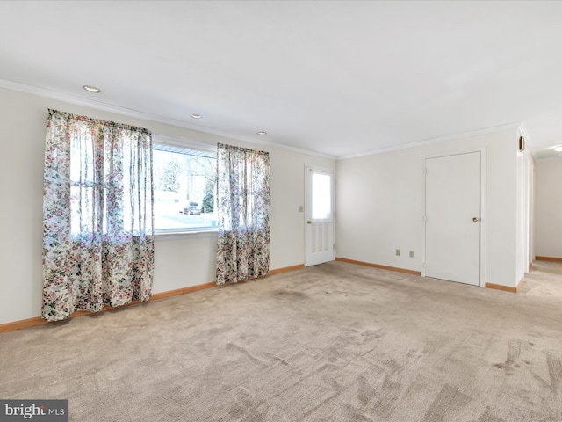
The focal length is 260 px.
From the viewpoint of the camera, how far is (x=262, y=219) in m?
4.66

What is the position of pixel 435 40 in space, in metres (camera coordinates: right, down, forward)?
(1.13, -1.23, 1.92)

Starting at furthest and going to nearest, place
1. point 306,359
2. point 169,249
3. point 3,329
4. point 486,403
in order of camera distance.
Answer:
1. point 169,249
2. point 3,329
3. point 306,359
4. point 486,403

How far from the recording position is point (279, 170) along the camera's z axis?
5.07m

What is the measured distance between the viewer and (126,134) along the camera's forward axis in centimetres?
331

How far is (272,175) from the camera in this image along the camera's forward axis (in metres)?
4.96

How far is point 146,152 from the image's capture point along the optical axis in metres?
3.47

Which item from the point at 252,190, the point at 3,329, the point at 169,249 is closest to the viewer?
the point at 3,329

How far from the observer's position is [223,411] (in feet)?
5.26

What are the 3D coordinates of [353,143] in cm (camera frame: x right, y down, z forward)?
(136, -126, 496)

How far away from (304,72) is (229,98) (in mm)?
975

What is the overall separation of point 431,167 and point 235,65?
3.86 meters

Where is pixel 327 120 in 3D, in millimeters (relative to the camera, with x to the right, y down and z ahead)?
(648, -1255, 3656)

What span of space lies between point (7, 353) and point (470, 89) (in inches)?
193

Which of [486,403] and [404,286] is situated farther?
[404,286]

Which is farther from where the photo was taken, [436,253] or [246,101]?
[436,253]

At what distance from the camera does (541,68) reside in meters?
2.29

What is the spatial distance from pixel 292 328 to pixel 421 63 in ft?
8.88

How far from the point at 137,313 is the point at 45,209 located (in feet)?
4.87

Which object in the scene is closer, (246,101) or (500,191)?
(246,101)

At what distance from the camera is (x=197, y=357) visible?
7.17 feet

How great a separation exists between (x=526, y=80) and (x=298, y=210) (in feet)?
12.1

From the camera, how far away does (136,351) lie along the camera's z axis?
2285 millimetres
